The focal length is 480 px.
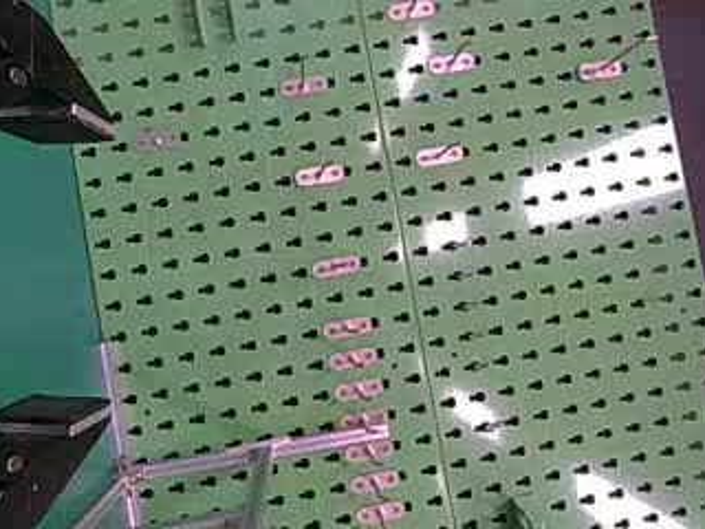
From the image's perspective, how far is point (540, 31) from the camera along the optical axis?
0.826 metres

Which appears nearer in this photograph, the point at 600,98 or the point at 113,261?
the point at 113,261

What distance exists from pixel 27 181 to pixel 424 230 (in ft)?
1.885

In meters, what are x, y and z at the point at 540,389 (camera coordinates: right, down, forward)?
(0.309, 0.205, 0.801)

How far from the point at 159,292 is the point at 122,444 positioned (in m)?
0.242

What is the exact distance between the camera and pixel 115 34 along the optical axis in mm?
744

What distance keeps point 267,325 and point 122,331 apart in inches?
9.02

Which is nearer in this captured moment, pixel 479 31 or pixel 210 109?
pixel 210 109

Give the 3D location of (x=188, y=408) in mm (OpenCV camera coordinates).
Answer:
(-259, 228, 732)

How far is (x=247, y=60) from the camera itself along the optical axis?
2.513 feet

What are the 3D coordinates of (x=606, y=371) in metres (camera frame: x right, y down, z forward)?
(0.420, 0.178, 0.813)

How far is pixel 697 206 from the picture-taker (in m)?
0.918

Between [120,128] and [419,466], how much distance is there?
2.377 feet

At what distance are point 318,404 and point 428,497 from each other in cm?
23.2

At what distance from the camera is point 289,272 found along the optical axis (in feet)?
2.489

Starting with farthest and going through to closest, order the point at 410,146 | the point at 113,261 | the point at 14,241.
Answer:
the point at 410,146 → the point at 113,261 → the point at 14,241

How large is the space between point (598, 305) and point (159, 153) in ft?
2.499

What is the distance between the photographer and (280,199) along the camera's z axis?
30.03 inches

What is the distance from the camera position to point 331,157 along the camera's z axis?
0.775 metres

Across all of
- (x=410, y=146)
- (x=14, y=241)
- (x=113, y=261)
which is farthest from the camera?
(x=410, y=146)

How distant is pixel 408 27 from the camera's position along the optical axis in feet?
2.625

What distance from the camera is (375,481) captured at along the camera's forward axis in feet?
2.491

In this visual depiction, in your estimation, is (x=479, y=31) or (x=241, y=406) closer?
(x=241, y=406)
